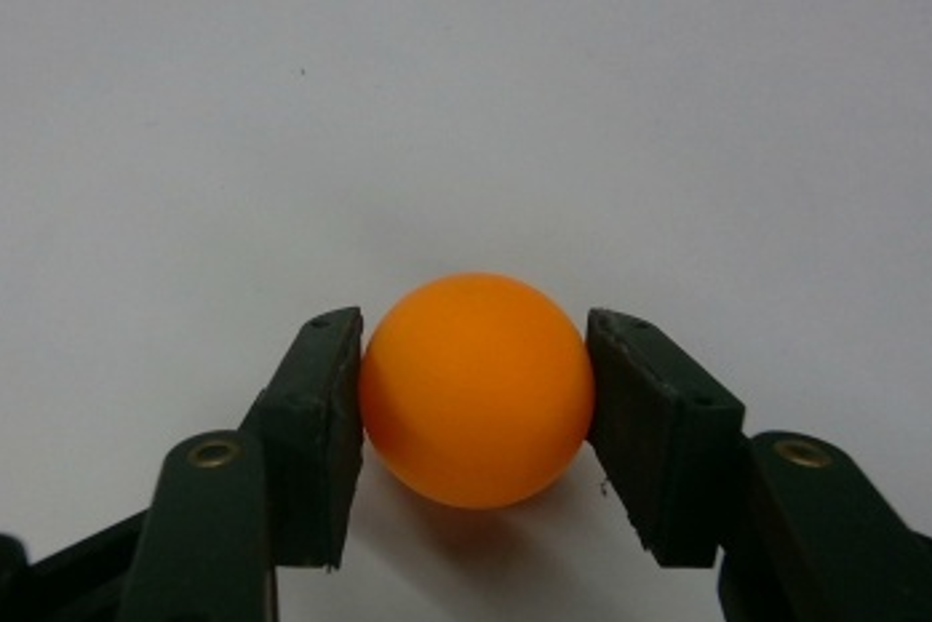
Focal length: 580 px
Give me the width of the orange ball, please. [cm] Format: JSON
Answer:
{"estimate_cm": 3.3}
